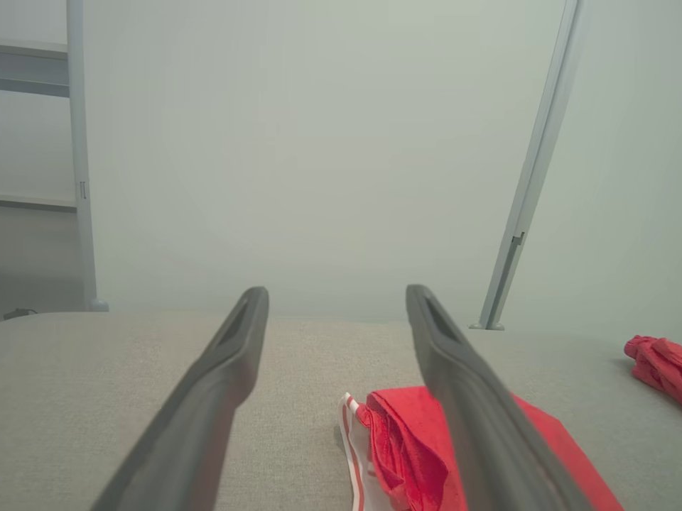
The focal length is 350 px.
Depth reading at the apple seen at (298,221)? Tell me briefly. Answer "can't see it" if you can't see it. can't see it
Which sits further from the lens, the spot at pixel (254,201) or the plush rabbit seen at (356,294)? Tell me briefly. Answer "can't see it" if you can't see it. can't see it
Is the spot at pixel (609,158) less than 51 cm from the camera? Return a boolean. false
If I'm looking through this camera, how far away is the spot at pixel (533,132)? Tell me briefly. Its depth is about 82 cm.
